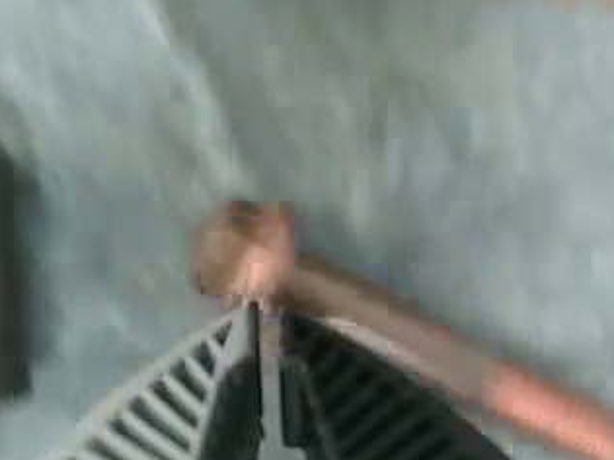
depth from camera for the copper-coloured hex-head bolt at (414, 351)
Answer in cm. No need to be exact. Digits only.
14
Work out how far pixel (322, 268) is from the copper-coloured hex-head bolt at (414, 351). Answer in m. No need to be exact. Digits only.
0.02
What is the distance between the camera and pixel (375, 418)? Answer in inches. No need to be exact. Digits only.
4
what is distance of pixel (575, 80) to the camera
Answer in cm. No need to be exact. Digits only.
15
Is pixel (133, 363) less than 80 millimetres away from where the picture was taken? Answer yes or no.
No
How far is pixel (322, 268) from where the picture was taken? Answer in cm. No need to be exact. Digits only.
14
